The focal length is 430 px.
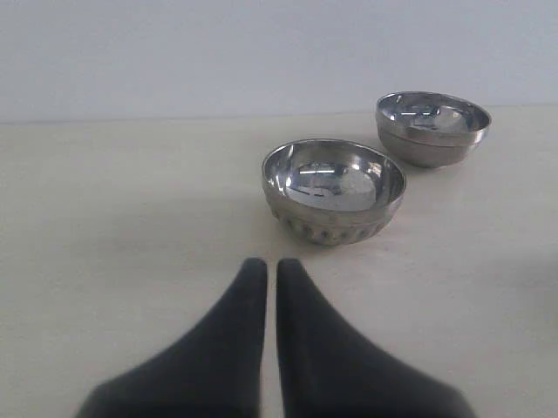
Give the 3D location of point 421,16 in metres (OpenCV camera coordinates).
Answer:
(0.210, -0.253, 0.630)

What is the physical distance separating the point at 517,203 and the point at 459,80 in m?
0.29

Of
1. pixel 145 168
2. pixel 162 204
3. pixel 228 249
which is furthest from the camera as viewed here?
pixel 145 168

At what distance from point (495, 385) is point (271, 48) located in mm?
499

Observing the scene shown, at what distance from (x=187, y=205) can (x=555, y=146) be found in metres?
0.52

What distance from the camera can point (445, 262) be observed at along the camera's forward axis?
0.40m

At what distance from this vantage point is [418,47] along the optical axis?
65.8cm

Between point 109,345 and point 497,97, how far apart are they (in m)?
0.70

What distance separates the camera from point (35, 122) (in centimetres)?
64.0

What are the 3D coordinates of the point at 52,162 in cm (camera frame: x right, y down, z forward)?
(-28.1, -3.4, 54.2)

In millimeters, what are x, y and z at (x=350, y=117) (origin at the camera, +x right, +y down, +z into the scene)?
(117, -114, 684)

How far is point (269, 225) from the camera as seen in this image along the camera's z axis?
442mm

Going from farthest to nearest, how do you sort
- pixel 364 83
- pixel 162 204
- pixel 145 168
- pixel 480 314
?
1. pixel 364 83
2. pixel 145 168
3. pixel 162 204
4. pixel 480 314

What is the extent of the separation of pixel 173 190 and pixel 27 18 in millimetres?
307

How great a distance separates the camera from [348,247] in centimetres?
41.5

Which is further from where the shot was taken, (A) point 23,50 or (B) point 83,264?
(A) point 23,50

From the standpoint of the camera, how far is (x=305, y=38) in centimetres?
62.5

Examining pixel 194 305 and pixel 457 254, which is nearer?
pixel 194 305

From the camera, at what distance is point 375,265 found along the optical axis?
39.4 centimetres

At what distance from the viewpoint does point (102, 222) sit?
43.9cm

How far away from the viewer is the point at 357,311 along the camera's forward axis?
34.8 cm

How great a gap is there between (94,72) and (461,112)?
51.0 cm
